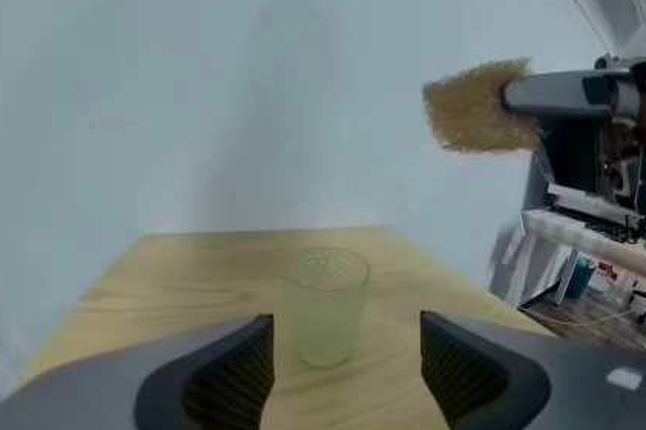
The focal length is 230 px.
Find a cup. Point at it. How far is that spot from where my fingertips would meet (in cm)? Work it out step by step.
Where the fingertips would meet: pixel (361, 307), depth: about 11.0 cm
Cup: pixel (326, 306), depth: about 16.0 cm
Ahead = object depth - fingertip depth = 16.0 - 11.0 = 5.0 cm
Right of the fingertips: about -2.2 cm
Down from the fingertips: about 2.4 cm
Distance = sqrt(ahead^2 + right^2 + down^2) = sqrt(5.0^2 + (-2.2)^2 + 2.4^2) = 6.0 cm
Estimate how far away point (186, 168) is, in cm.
43.2
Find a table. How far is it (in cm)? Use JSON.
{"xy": [161, 286], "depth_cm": 27.1}
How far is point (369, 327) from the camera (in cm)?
25.0
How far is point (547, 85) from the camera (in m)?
0.119
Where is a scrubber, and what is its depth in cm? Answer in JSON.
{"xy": [476, 109], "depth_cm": 15.4}
